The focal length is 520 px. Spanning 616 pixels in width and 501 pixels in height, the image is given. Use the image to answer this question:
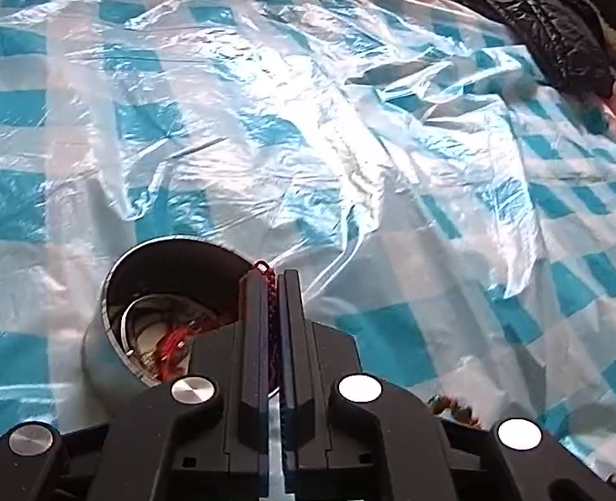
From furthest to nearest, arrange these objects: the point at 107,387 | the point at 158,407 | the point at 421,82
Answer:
the point at 421,82, the point at 107,387, the point at 158,407

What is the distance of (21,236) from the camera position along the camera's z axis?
25.3 centimetres

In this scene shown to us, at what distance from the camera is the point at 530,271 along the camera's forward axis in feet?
1.30

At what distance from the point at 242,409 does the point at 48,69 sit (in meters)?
0.40

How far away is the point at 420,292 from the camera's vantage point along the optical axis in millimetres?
349

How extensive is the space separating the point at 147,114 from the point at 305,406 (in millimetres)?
358

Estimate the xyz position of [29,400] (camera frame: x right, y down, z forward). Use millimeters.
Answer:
(-122, 73, 205)

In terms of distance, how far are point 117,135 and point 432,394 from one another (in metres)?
0.28

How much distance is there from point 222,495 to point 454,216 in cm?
40.6

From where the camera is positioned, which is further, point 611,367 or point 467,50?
point 467,50

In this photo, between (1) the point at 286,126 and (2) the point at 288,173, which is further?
(1) the point at 286,126

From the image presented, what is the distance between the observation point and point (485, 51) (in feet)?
2.58

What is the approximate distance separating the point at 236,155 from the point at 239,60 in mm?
173

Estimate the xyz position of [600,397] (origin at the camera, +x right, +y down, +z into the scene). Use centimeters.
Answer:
(22.6, 12.3, 34.8)

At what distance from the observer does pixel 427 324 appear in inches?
13.21

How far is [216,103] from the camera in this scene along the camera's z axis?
439 mm

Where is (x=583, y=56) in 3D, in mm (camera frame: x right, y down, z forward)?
(557, -354, 872)

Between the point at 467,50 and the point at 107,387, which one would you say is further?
the point at 467,50

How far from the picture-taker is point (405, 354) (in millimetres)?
322

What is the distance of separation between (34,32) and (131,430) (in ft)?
1.54

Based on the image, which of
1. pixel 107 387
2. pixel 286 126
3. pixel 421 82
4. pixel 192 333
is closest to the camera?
pixel 107 387

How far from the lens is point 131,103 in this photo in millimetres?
395

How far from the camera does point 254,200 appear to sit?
36.0 cm
